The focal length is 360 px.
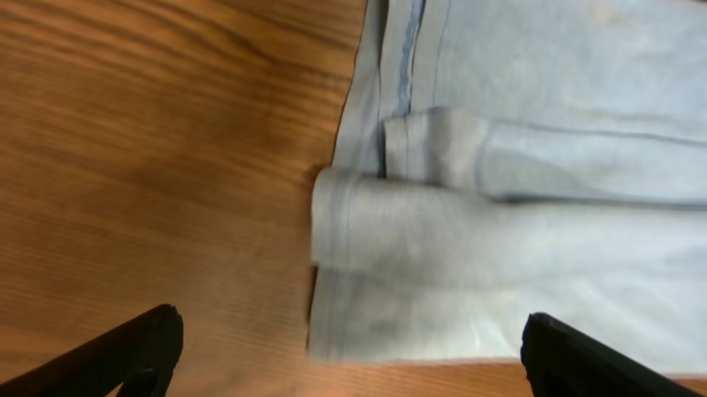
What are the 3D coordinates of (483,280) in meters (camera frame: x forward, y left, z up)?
(0.172, -0.062, -0.039)

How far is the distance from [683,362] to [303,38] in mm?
256

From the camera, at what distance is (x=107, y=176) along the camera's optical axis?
0.483ft

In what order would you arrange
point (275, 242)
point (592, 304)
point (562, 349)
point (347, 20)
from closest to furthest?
point (562, 349)
point (347, 20)
point (275, 242)
point (592, 304)

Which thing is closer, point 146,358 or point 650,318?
point 146,358

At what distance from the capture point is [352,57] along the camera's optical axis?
14.1cm

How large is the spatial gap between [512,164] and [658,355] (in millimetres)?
142

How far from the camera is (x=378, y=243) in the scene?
163 mm

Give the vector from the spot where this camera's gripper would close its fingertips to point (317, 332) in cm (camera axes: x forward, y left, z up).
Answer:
(7.8, 1.7, -3.1)

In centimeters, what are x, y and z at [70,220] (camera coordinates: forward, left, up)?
(15.1, 12.1, -0.9)

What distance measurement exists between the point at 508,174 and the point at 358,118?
7.1cm

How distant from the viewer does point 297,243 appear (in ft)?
0.527

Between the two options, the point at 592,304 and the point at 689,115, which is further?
the point at 592,304

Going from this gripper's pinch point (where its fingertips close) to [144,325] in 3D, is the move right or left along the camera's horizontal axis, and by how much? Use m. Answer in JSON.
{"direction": "left", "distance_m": 0.046}

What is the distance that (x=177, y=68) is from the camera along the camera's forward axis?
138 mm

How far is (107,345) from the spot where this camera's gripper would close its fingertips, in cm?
5.4

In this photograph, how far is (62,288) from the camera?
0.159 metres

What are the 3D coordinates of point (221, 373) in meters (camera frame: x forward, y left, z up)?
(0.176, 0.066, -0.086)

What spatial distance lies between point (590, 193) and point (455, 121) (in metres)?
0.074

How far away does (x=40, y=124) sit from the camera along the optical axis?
140 mm

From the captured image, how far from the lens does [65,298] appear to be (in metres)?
0.160

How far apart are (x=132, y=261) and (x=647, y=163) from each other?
0.775ft

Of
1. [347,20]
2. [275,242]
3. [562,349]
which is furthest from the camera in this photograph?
[275,242]

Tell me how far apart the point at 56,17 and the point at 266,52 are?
0.076m

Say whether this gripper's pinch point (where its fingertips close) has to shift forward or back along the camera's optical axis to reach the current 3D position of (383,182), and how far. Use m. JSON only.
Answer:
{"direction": "forward", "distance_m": 0.060}

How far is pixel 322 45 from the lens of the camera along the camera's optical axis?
0.139 m
